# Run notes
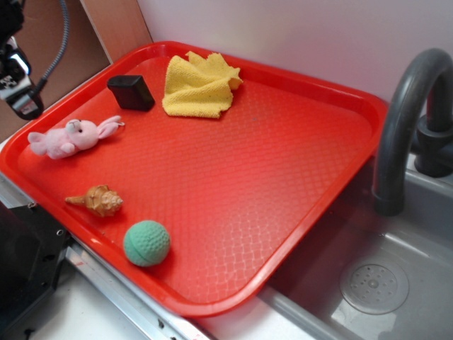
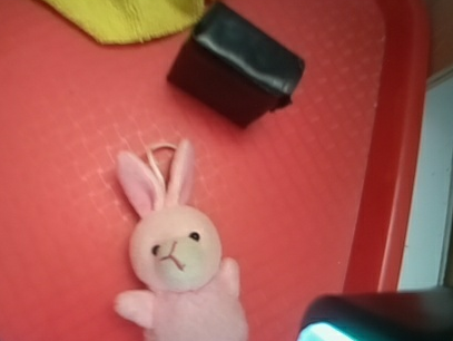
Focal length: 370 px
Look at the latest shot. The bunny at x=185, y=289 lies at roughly 13.6 cm from the camera.
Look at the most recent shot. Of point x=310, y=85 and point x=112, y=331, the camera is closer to point x=112, y=331.
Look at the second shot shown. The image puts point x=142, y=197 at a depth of 15.8 cm.
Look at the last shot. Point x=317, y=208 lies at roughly 19.7 cm from the camera.
